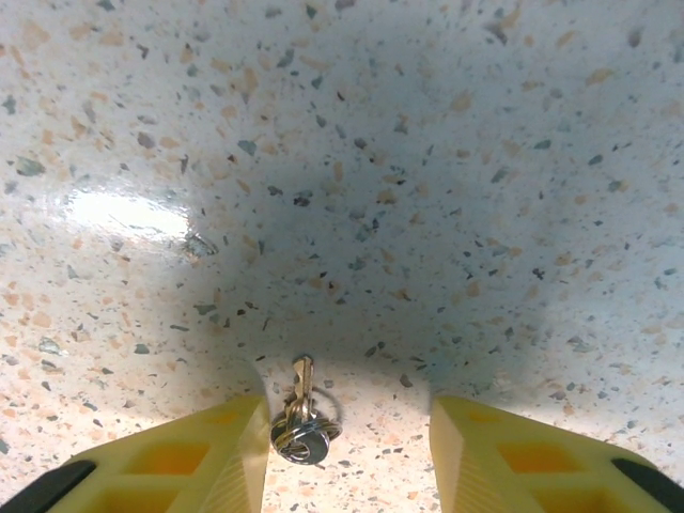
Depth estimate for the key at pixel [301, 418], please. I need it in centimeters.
Approx. 9.6 centimeters
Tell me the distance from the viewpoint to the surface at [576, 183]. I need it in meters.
Approx. 0.073 meters
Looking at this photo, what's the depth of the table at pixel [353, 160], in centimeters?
Approx. 7.0 centimeters
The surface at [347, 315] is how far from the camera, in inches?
Approx. 3.3 inches
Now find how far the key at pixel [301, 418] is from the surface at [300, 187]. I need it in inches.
Approx. 2.1 inches
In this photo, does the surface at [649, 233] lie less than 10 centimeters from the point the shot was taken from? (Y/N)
Y
